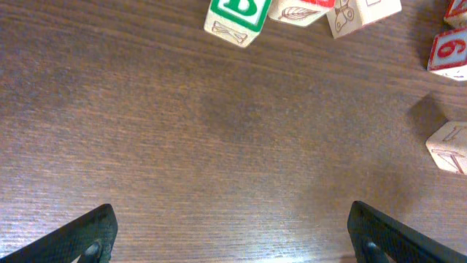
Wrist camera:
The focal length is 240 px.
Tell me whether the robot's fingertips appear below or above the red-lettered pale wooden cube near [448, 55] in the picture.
below
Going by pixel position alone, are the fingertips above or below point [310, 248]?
above
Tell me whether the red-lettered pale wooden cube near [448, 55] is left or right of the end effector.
right
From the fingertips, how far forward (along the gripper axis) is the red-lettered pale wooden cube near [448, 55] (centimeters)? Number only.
11.0
